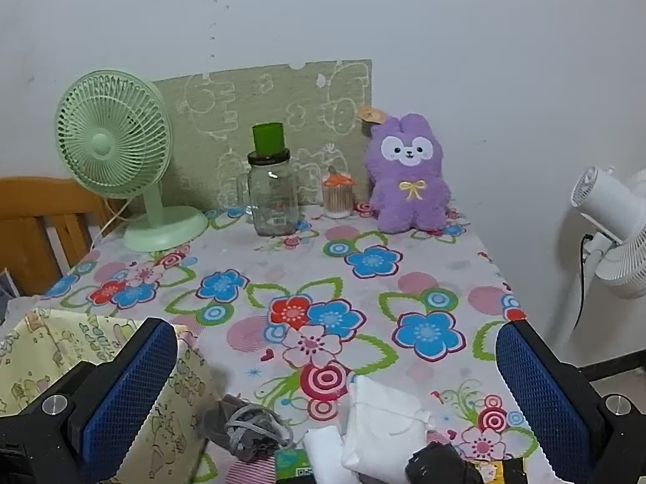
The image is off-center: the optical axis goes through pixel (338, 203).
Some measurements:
The camera defines the axes x forward, y left, z up. What's the position of the green lid relative to it in cm? (60.8, 11.0, 11.9)
position of the purple plush rabbit wrt camera, x forward, y left, z up, units cm? (63.1, -12.1, 6.1)
Estimate where the white roll is relative to the camera in 3D, returning x, y, z in cm with axes x forward, y left, z up. (22.3, 0.4, -17.1)
